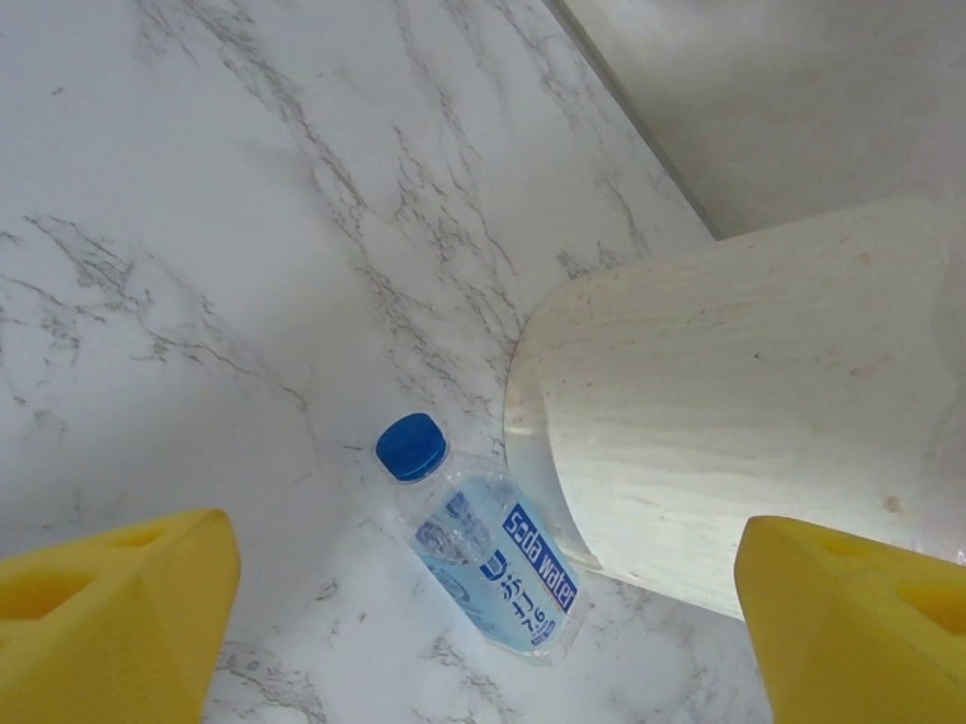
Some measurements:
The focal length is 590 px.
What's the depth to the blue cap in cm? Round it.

28

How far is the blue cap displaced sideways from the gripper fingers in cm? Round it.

left by 4

